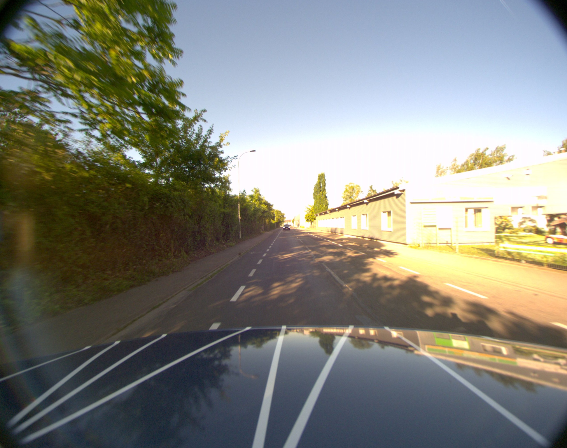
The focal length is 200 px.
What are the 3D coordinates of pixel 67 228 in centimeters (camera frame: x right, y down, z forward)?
(-423, 5, 388)

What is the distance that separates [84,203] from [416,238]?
14.5m

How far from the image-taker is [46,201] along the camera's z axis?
13.3ft

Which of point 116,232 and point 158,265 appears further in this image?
point 158,265

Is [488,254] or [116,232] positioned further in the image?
[488,254]

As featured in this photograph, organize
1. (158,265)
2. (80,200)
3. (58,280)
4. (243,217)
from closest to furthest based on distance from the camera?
(58,280)
(80,200)
(158,265)
(243,217)

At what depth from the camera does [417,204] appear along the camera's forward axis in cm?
1212

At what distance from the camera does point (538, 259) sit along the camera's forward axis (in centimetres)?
615

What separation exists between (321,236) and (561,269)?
21869 millimetres

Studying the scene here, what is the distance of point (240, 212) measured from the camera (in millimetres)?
20809

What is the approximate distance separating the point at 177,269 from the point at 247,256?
3964 millimetres

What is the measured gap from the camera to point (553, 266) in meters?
5.79

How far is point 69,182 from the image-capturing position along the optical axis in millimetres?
4351

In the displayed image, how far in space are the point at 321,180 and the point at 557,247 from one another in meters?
46.5

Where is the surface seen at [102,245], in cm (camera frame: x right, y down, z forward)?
(-437, 45, 476)

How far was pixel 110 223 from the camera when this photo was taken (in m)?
5.20

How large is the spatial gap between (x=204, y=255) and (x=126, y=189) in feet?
17.5

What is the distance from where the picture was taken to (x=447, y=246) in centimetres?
1229

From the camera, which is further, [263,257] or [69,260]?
[263,257]

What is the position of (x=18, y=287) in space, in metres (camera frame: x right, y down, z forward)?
(-4.46, 1.03, 3.33)

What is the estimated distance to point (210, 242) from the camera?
472 inches

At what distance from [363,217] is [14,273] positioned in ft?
66.5

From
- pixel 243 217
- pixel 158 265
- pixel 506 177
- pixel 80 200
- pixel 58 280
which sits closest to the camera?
pixel 58 280
